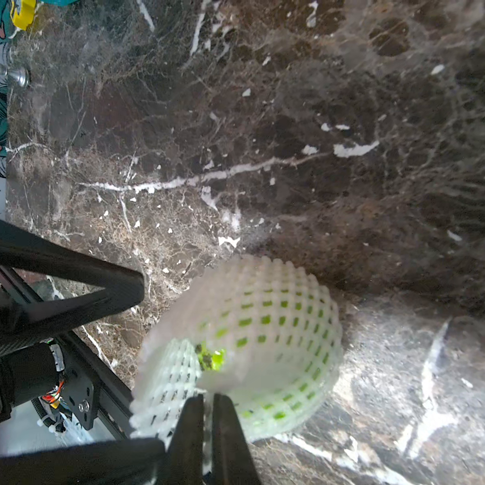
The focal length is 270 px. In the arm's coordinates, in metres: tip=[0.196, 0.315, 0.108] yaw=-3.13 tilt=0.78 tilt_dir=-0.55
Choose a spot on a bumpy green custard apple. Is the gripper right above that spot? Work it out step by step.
Bumpy green custard apple: at (211, 359)
Going straight down, the gripper lands at: (238, 380)
Error right in the image ≈ -0.009 m
Error up in the image ≈ 0.008 m
Image right, in the arm's axes = (cos(yaw), sin(yaw)) = (cos(-3.13), sin(-3.13)) = (-1.000, -0.012)
Image up, in the arm's axes = (-sin(yaw), cos(yaw)) = (0.012, -1.000)
Move = error right × image right + error up × image up = -0.009 × (-1.000, -0.012) + 0.008 × (0.012, -1.000) = (0.009, -0.008) m
Goal = tip + move = (0.196, 0.315) + (0.009, -0.008) = (0.205, 0.307) m
Length of the move = √(0.009² + (-0.008)²) = 0.012 m
Lined up (within 0.02 m)? 0.012 < 0.02, so yes
